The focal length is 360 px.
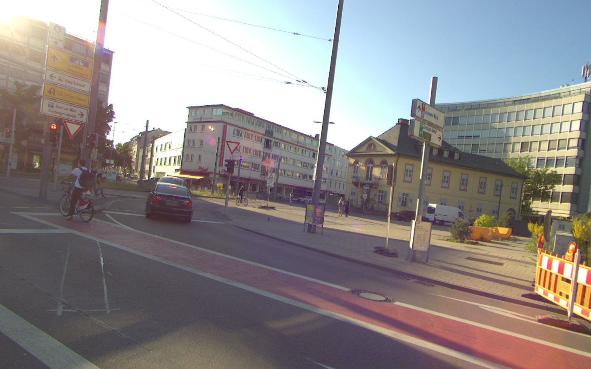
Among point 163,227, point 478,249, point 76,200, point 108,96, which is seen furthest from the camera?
point 108,96

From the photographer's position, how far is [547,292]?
7879 mm

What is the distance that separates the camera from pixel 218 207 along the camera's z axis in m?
27.5

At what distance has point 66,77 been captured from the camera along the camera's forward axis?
51.8 feet

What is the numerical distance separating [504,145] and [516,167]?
16.7 m

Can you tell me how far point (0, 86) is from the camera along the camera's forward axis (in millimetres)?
47167

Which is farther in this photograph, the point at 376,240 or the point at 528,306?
the point at 376,240

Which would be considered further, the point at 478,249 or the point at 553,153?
the point at 553,153

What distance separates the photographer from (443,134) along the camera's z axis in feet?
37.8

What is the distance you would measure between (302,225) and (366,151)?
3848cm

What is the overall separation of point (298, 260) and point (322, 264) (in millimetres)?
637

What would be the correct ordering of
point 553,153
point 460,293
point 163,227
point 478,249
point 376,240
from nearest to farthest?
point 460,293
point 163,227
point 376,240
point 478,249
point 553,153

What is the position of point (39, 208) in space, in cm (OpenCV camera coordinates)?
(-870, 79, 1219)

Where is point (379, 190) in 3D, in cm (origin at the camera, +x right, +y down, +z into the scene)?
(1262, 85, 5376)

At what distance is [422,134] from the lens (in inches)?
420

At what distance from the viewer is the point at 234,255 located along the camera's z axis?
8.73 m

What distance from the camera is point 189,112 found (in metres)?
73.1

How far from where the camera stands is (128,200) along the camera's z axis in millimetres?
21825

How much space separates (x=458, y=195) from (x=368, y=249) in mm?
48807

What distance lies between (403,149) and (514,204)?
22.9m

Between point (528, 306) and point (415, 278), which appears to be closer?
point (528, 306)

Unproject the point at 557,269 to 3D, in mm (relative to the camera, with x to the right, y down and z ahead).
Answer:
(5550, 1733, 7533)

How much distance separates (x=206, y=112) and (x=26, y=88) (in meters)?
28.5
